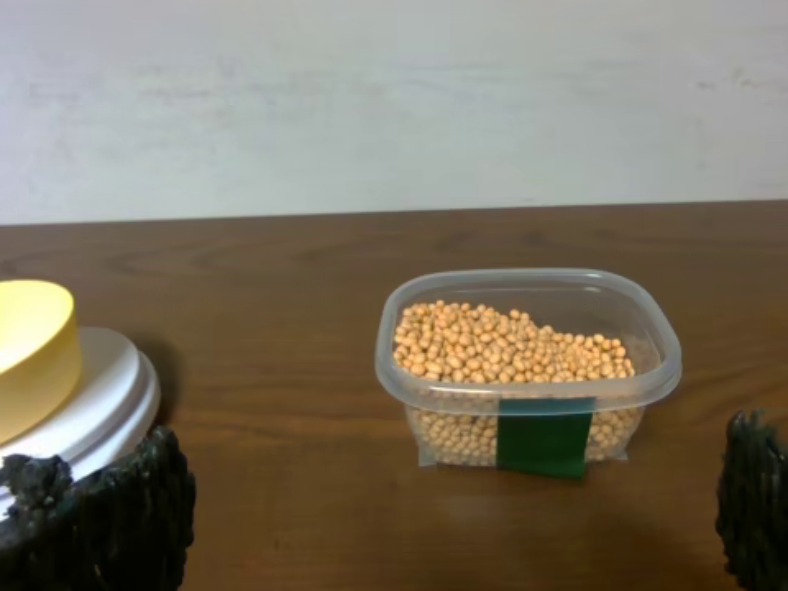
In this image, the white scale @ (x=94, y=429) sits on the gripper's left.
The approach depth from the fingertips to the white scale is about 15.4cm.
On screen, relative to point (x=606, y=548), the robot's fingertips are higher.
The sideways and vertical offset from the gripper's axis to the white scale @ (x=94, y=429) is 18.9cm left and 11.3cm down.
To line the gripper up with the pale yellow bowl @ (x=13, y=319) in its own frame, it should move 26.4cm left and 7.7cm down.
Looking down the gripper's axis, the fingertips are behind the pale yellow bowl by 21.1cm.
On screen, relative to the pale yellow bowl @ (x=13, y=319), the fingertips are lower.
